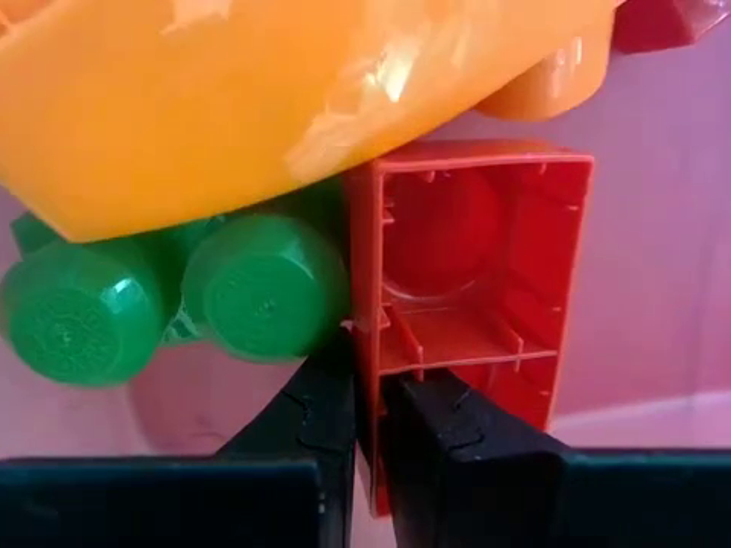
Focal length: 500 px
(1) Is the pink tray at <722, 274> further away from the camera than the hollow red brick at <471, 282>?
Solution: Yep
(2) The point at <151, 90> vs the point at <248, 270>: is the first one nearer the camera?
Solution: Yep
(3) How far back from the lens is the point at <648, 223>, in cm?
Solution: 13.1 cm
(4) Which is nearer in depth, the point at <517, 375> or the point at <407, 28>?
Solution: The point at <407, 28>
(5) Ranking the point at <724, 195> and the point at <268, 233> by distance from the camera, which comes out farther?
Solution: The point at <724, 195>
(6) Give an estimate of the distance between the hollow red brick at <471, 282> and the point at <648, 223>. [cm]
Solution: 5.8 cm
